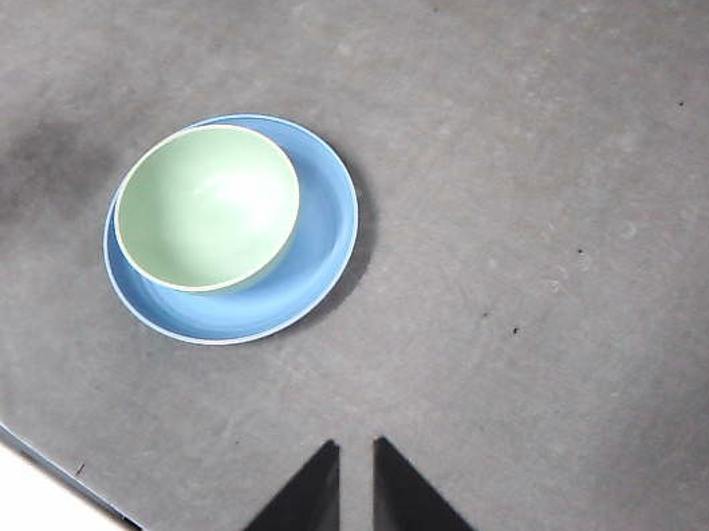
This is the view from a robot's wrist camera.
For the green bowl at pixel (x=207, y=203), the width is 13.4 cm.
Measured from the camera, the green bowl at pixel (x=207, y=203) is 49.2 cm away.
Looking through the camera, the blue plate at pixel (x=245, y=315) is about 46.1 cm away.
